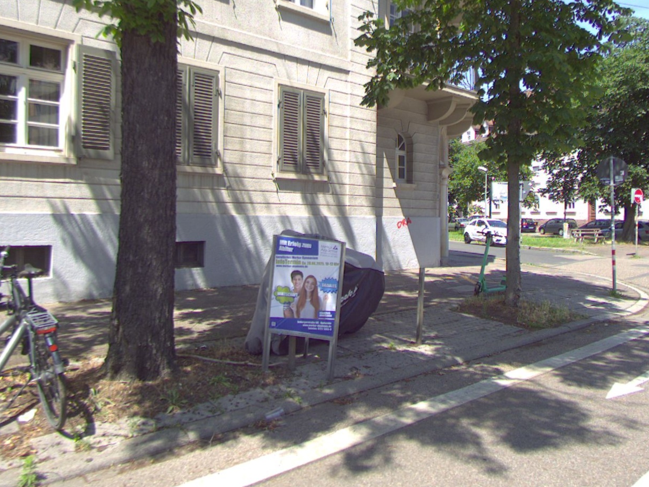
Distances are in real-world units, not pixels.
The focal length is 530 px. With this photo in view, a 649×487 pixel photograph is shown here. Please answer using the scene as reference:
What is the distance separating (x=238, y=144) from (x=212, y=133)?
601 mm

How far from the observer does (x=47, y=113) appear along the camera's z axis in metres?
7.94

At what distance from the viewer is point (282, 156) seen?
10.4 m

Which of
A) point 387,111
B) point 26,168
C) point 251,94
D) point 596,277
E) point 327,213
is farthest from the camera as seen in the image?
point 596,277

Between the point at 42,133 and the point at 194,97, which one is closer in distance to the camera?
the point at 42,133

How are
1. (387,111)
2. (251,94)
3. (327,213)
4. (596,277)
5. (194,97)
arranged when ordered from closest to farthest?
(194,97)
(251,94)
(327,213)
(387,111)
(596,277)

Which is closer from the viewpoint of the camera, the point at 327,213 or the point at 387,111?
the point at 327,213

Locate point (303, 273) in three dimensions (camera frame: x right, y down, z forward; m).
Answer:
(-0.19, 0.26, 4.89)

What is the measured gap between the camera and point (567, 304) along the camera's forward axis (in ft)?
28.9

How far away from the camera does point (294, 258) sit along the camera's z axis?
493 cm

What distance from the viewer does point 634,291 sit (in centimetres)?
1166

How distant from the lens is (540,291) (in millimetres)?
10386

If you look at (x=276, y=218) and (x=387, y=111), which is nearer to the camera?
(x=276, y=218)

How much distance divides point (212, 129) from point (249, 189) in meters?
1.31

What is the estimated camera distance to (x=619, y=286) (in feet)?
40.2

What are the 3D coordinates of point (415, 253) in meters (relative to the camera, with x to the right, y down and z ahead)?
(2.35, 0.24, 13.70)

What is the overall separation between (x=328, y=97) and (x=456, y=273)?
16.4ft

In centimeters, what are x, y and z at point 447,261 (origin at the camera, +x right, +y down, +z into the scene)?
(358, 48, 1550)

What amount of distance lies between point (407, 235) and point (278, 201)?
4.29 meters

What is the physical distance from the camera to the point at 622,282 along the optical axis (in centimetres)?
1322

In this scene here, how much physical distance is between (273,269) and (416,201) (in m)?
9.29

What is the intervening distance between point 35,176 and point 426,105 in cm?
966

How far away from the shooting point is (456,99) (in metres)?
13.3
